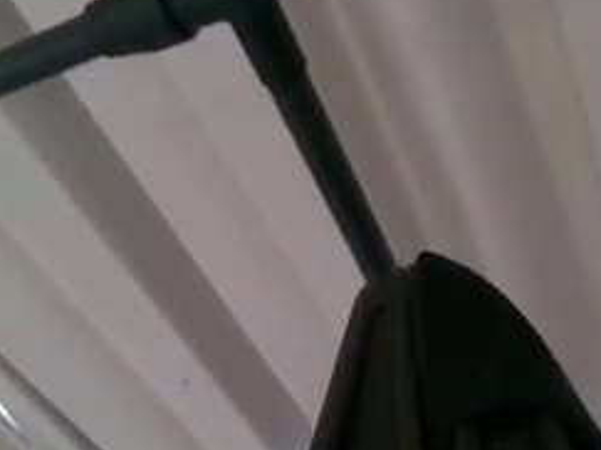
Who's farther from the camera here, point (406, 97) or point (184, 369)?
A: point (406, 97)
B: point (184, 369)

B

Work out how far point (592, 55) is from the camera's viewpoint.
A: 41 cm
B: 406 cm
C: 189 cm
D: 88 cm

D

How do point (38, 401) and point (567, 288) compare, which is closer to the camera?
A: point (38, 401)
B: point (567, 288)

B

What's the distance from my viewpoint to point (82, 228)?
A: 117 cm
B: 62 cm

A

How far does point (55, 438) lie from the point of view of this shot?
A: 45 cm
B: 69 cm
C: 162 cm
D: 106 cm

C

